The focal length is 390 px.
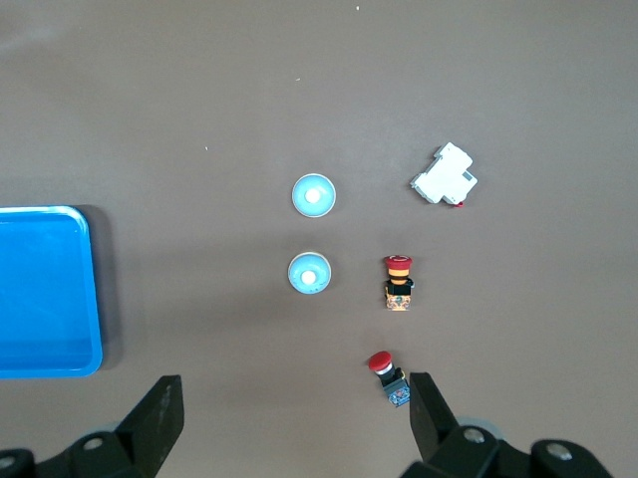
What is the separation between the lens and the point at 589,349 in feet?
1.93

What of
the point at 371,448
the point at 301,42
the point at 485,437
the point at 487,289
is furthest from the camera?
the point at 371,448

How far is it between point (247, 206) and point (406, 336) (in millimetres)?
313

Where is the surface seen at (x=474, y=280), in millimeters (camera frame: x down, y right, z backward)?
(60, 230, -580)

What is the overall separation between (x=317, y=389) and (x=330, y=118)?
41.9 centimetres

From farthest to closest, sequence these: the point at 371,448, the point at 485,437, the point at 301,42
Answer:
the point at 371,448 > the point at 301,42 > the point at 485,437

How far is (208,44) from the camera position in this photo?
1.806 ft

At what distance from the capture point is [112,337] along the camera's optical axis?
611mm

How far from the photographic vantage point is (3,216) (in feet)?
1.85

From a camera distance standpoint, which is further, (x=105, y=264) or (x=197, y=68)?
(x=105, y=264)

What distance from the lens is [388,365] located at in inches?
22.51

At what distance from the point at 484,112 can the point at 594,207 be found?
0.21 meters

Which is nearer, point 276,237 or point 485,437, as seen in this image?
point 485,437

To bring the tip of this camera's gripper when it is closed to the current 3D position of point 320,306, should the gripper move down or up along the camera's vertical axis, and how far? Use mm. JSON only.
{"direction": "down", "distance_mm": 41}

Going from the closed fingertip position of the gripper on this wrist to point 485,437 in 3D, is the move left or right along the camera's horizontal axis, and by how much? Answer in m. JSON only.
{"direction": "right", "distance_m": 0.055}

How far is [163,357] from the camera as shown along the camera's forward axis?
612 millimetres

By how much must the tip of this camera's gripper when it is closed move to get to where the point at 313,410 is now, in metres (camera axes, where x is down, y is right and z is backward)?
(0.213, -0.002, -0.451)

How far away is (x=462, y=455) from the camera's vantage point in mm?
96

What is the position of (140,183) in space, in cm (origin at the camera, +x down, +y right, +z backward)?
(-8.6, -27.3, -57.9)

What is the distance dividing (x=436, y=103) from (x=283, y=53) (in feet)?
0.75

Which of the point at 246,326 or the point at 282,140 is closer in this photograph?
the point at 282,140

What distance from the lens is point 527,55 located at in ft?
1.76

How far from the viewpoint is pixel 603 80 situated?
53.8 centimetres

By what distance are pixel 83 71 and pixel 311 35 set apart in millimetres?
339

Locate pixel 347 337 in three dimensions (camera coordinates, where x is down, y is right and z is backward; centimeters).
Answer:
(15.0, 4.0, -59.8)

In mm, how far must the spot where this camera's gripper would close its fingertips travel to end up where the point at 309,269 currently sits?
395

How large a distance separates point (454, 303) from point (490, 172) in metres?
0.20
